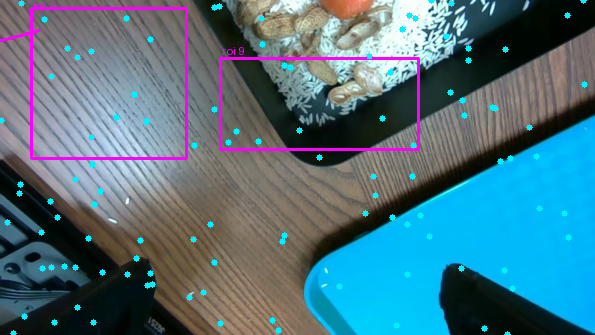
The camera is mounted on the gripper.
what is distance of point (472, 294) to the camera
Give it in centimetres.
Approx. 7.9 cm

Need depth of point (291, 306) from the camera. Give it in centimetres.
Approx. 27.9 cm

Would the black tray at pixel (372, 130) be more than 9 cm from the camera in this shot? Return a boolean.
True

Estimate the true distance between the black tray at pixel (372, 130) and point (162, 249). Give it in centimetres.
Approx. 18.5 cm

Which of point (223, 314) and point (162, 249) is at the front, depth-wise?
Point (162, 249)

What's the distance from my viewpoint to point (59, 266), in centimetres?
Approx. 21.0 cm

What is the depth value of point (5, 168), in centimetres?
Approx. 19.5 cm

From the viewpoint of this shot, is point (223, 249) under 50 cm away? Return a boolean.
True

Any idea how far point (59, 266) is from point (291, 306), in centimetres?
Approx. 18.6 cm

